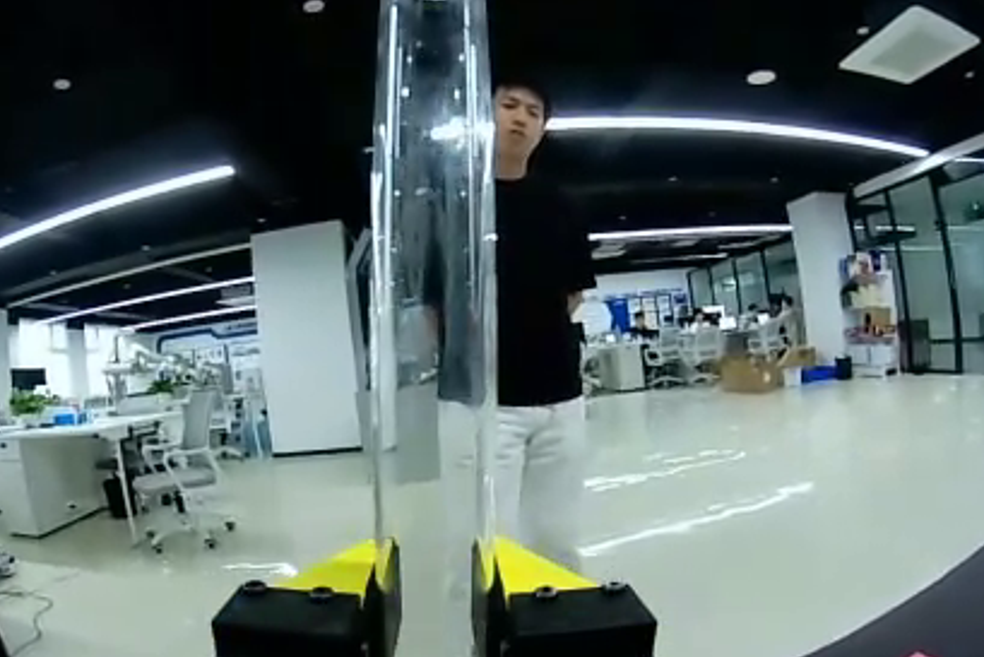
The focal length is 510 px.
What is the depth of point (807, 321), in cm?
491.4
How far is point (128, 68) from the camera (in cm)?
215.3
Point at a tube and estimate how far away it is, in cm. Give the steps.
Pixel: (429, 289)
Edges: (371, 401), (494, 401)
Span in pixels = 494 - 371 = 123 px
Real span ≈ 2.1 cm
Depth = focal length · real span / span in pixels = 510 · 2.1 / 123 = 8.7 cm
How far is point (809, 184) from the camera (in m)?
4.744
